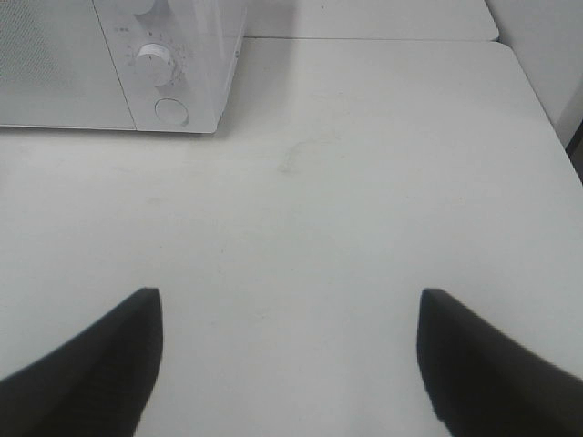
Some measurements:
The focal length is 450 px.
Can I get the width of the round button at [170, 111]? 3.5 cm.
